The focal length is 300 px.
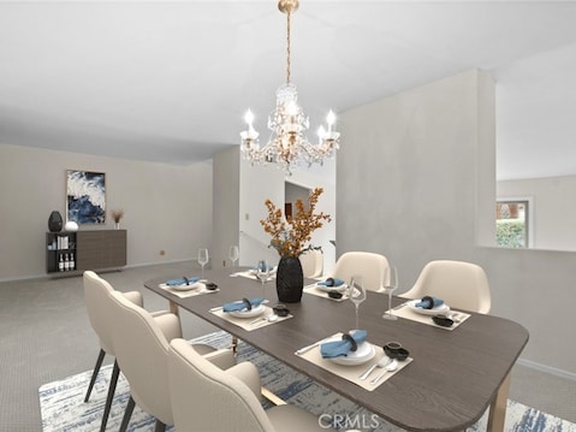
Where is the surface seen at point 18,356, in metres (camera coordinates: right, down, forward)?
(-2.29, 1.19, 2.48)

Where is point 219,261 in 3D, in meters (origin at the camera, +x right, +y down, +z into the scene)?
(-1.34, 0.89, 5.80)

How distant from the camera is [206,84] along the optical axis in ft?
9.63

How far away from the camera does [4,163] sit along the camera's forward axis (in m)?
5.06

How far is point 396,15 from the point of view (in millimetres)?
1934

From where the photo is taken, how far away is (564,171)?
19.2 feet

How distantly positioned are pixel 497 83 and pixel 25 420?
4510 millimetres

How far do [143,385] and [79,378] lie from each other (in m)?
1.56

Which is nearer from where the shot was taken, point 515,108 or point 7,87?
point 7,87

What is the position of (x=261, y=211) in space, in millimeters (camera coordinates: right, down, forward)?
(-522, -93, 5799)

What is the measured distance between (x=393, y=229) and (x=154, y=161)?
222 inches

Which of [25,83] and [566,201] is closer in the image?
[25,83]

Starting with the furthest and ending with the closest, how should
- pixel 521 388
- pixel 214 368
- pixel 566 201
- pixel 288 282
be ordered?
pixel 566 201, pixel 521 388, pixel 288 282, pixel 214 368

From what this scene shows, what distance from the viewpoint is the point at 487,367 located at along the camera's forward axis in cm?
104

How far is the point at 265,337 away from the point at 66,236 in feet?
19.0

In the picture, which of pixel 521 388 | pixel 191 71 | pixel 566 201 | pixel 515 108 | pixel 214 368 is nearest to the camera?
pixel 214 368

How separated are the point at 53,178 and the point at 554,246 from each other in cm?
1005

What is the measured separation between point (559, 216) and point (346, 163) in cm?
548

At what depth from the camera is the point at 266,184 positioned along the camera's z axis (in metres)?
5.86

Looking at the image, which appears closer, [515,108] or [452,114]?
[452,114]

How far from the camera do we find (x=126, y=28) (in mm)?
2026

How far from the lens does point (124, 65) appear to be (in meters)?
2.52

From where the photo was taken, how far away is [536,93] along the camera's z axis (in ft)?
10.0
